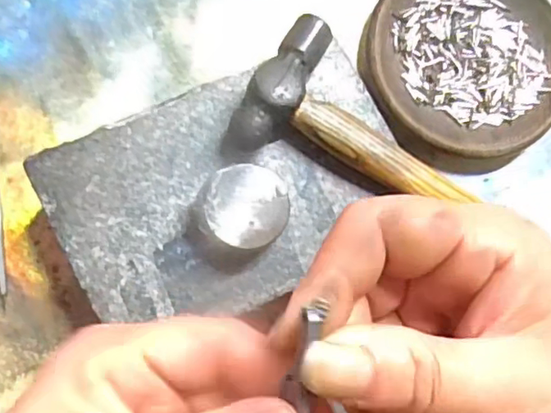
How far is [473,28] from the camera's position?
336mm

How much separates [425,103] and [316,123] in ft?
0.36

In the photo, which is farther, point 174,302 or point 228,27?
point 228,27

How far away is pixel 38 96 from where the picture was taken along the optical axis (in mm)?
303

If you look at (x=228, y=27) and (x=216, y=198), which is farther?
(x=228, y=27)

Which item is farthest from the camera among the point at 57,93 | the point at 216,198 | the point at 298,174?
the point at 57,93

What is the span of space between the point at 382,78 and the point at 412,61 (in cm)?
2.6

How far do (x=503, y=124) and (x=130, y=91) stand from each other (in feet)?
0.68

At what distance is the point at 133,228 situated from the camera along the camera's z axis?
24.1 cm

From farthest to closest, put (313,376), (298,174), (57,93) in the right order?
1. (57,93)
2. (298,174)
3. (313,376)

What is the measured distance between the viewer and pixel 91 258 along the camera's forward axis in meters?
0.24

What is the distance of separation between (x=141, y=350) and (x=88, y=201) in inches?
3.99

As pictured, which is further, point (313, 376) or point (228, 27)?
point (228, 27)

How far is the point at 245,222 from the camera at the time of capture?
22.6 centimetres

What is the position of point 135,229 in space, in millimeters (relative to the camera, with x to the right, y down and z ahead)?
(-59, 9, 241)

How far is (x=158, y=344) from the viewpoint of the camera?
0.519 feet

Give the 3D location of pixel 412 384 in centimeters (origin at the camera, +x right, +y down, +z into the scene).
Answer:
(3.2, 4.2, 13.9)

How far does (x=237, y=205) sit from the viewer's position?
22.7 cm

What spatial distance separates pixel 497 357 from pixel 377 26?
22.1 centimetres

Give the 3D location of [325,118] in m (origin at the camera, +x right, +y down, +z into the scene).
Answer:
(0.021, -0.037, 0.242)

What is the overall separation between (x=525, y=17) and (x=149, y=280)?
259mm

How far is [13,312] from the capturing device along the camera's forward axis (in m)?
0.29

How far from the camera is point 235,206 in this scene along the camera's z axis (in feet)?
0.74
